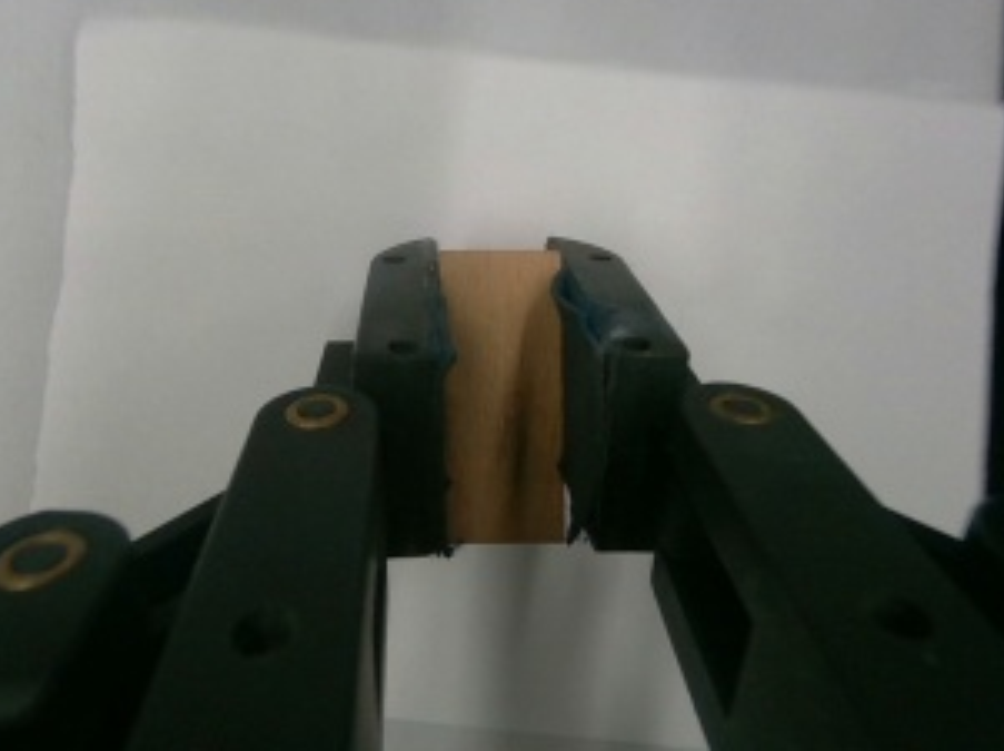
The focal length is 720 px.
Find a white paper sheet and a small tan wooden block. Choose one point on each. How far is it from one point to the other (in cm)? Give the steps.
White paper sheet: pixel (285, 151), depth ~ 11.4 cm
Small tan wooden block: pixel (505, 375), depth ~ 9.6 cm
Gap across the image ~ 4.8 cm
Depth gap = 11.4 - 9.6 = 1.8 cm
Distance = sqrt(gap across the image**2 + depth gap**2) = sqrt(4.8**2 + 1.8**2) = 5.1 cm
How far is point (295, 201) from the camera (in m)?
0.114
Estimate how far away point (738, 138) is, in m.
0.113
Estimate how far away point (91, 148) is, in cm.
11.5
